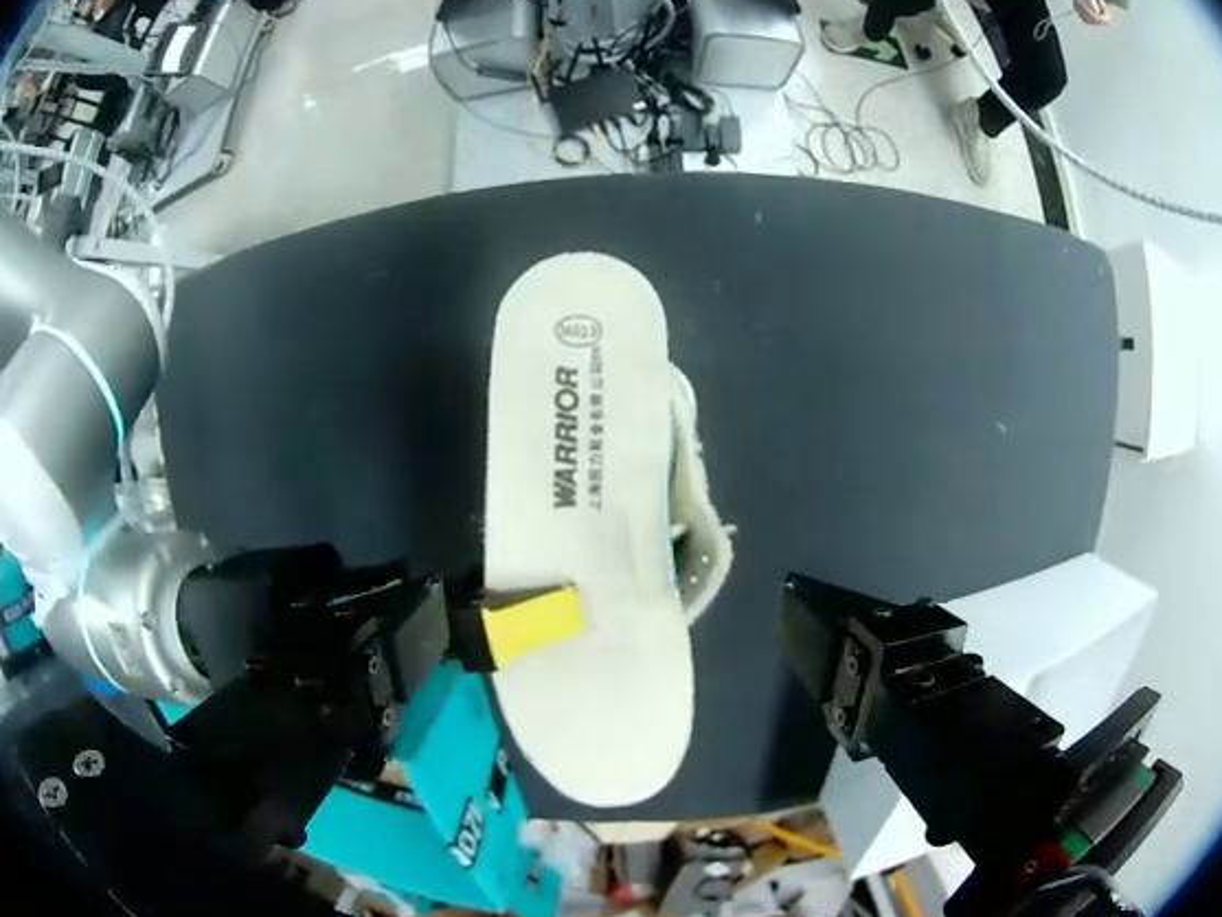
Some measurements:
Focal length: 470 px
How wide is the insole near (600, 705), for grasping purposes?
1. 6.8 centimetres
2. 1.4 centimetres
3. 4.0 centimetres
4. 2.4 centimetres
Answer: 1
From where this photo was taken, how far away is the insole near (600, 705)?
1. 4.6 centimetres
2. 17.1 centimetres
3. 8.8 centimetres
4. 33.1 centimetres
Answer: 2
